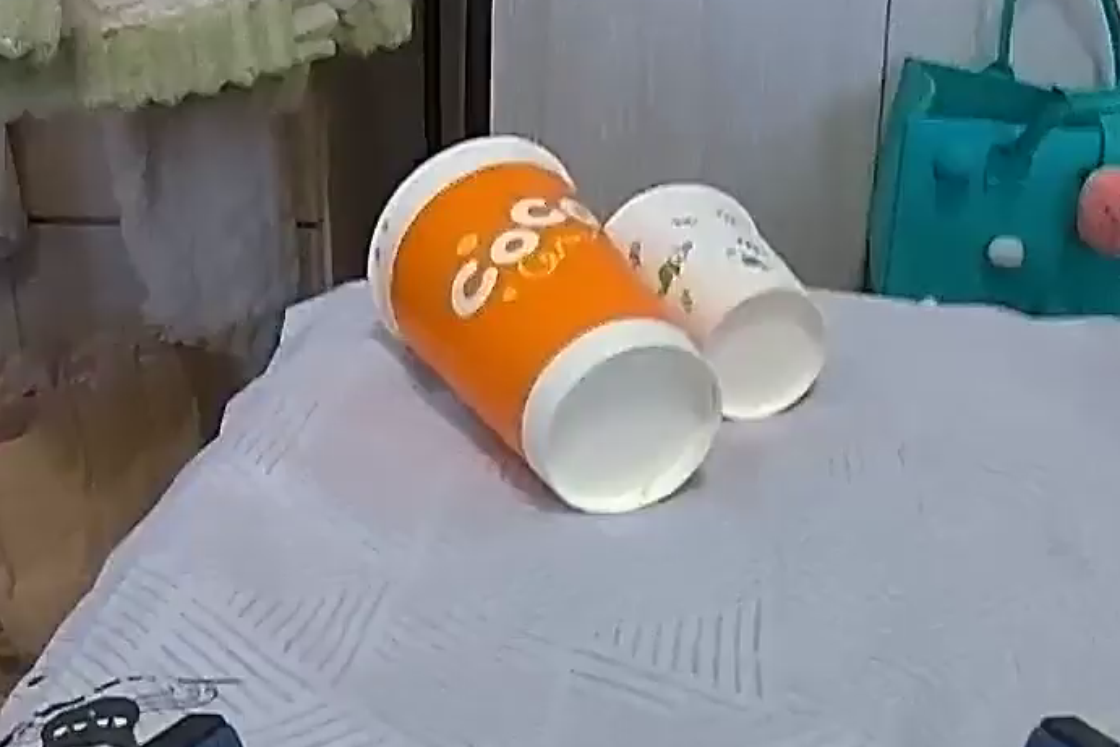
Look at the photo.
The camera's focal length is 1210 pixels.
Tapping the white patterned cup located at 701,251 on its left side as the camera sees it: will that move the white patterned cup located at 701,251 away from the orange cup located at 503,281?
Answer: yes
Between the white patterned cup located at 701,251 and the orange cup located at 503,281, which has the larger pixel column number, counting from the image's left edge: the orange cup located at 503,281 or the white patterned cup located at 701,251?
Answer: the white patterned cup
